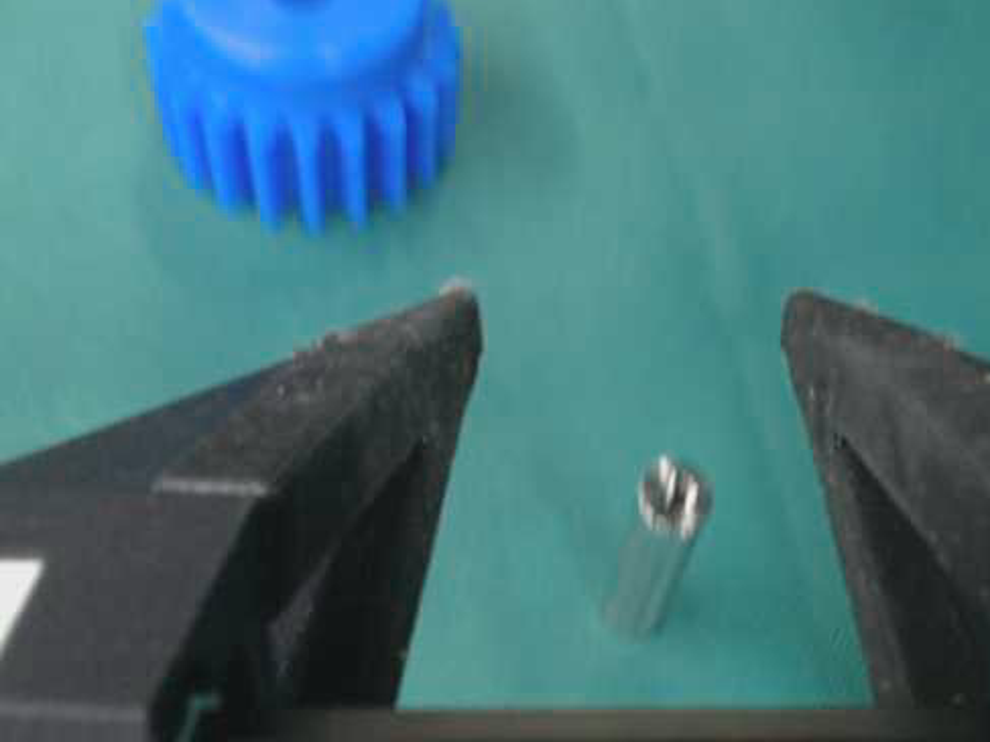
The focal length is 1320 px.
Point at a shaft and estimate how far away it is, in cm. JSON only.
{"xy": [659, 543], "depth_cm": 21.1}
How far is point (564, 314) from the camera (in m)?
0.283
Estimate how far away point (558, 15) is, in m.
0.338
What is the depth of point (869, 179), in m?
0.320
